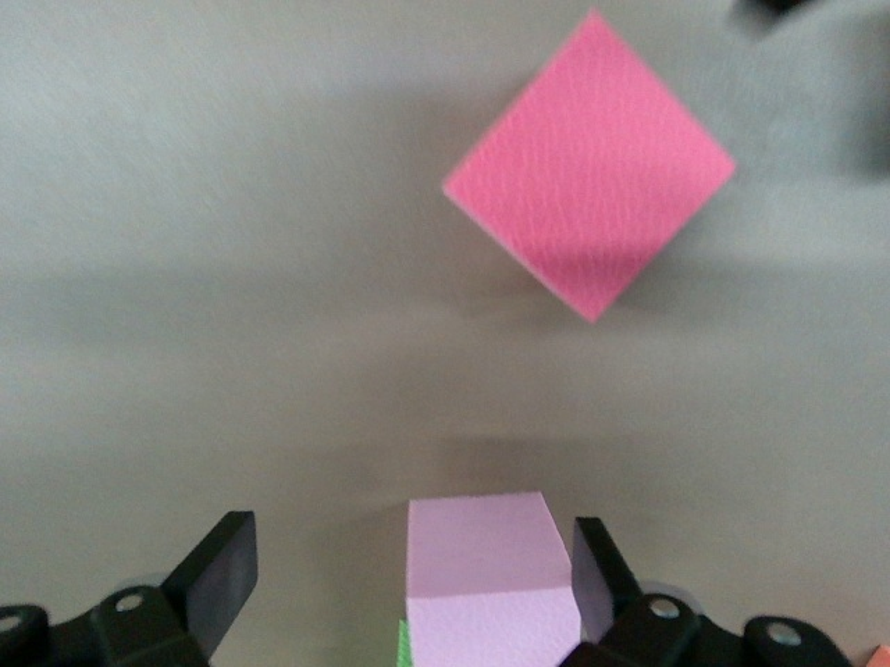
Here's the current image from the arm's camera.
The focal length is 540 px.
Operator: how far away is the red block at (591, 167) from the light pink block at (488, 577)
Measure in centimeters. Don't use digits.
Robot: Thirteen centimetres
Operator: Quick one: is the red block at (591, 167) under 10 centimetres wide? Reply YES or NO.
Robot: YES
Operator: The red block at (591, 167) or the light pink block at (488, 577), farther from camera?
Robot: The light pink block
